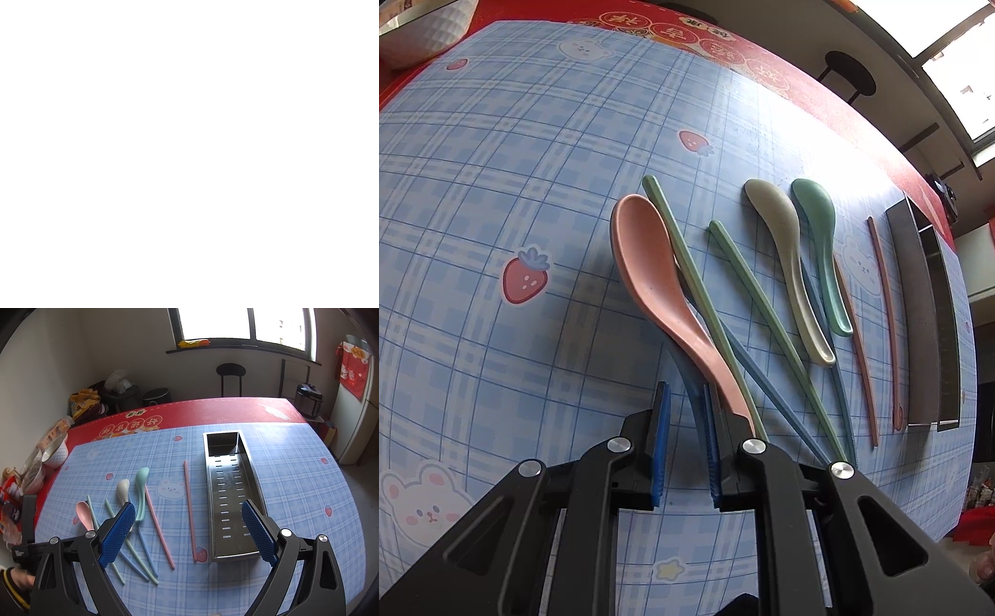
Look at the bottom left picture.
I need to know which is nearer the camera, the red cloth seen at 189,412 or the black chair seen at 231,372.
Answer:
red cloth
How far apart, point to point, are the pink chopsticks seen at 189,504 and the black chair seen at 231,372, in cm? Just the number.
Answer:
114.8
Say the depth of point 241,528. Use cm. Just the number.
Answer:
23.0
Work out how far the tray seen at 207,462 is from the camera's viewpoint. Use cm. Just the number.
Answer:
29.3
